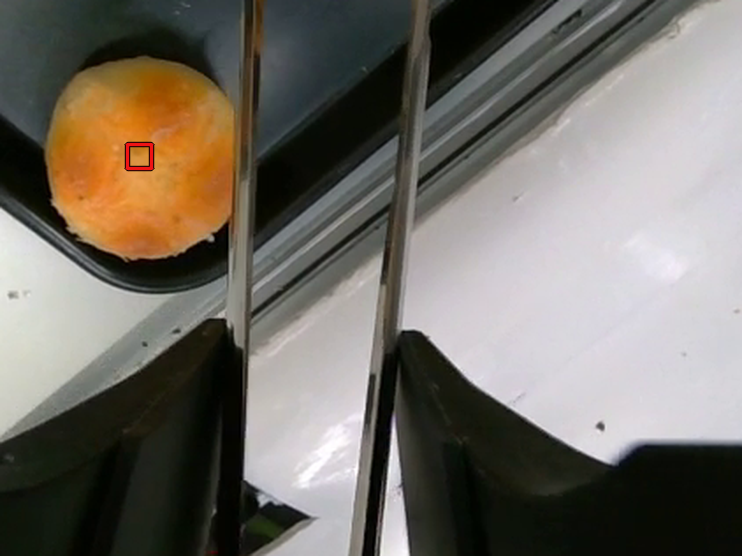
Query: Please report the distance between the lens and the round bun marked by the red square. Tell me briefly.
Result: Somewhere near 210 mm.
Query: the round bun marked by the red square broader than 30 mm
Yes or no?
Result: yes
